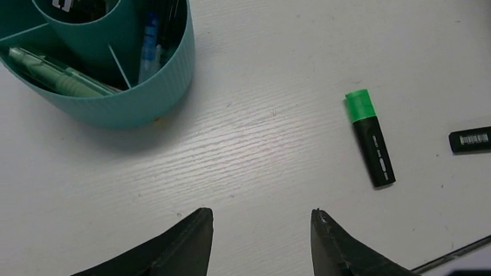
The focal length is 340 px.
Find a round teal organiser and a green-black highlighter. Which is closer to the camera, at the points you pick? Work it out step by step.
Round teal organiser: at (103, 47), depth ≈ 25.6 cm
Green-black highlighter: at (359, 104), depth ≈ 36.2 cm
Depths: 25.6 < 36.2
Answer: round teal organiser
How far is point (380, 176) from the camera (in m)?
0.354
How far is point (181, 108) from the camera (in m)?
0.352
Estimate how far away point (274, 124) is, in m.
0.362
